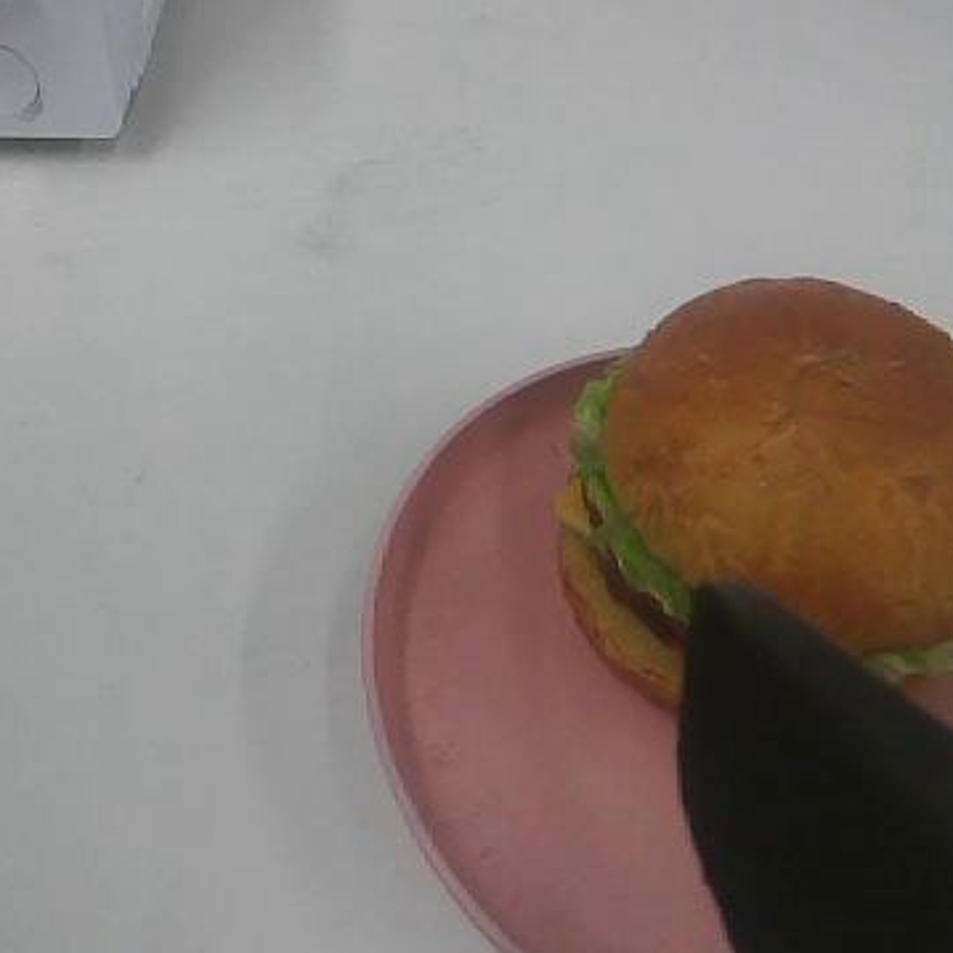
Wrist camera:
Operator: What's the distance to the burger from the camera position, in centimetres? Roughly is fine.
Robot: 31 centimeters from the camera.
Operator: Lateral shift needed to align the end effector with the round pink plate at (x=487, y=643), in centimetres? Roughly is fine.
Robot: Maybe 6 centimeters to the right.
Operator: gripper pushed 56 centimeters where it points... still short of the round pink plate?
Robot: No.
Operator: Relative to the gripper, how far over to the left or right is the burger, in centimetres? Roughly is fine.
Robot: Should be 12 centimeters to the right.
